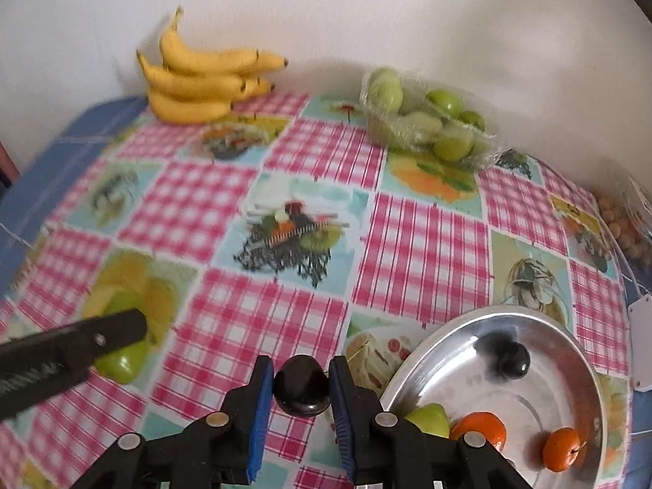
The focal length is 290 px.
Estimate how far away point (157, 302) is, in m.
0.23
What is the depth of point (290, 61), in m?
0.34
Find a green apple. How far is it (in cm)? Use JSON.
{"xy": [429, 419], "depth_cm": 15.0}
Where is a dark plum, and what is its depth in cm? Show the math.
Location: (302, 392)
Edge pixels: (301, 354), (301, 417)
Span in the image = 417 − 354 = 63 px
Physical span ≈ 2.7 cm
Depth = focal length × physical span / span in the image = 290 × 2.7 / 63 = 12.4 cm
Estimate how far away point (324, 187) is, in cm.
27.6
